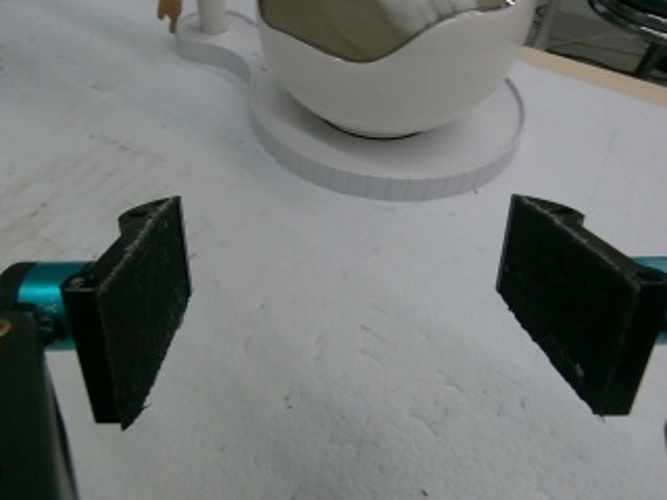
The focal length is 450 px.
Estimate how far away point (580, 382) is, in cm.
8.6
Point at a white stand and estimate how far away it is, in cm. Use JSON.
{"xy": [430, 165], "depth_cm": 23.5}
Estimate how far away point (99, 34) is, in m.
0.35
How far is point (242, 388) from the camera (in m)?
0.17
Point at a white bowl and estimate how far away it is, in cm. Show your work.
Position in the image: (394, 96)
Opposite edges: (279, 77), (512, 66)
Apparent span = √((512 - 279)² + (77 - 66)²) = 233 px
Physical span ≈ 11.0 cm
Distance from the camera = focal length · physical span / apparent span = 450 · 11.0 / 233 = 21.2 cm
